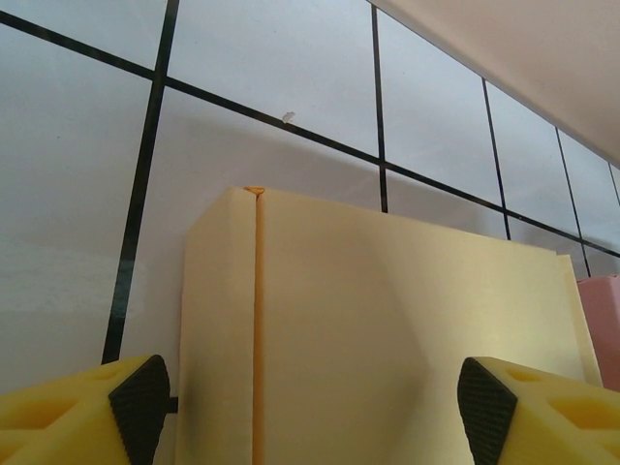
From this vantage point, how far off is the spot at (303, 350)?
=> approx. 8.5 cm
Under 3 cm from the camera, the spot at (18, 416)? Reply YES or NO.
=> NO
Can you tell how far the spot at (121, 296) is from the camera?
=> approx. 10.3 cm
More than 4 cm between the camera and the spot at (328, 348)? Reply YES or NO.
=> YES
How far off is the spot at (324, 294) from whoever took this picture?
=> approx. 9.2 cm
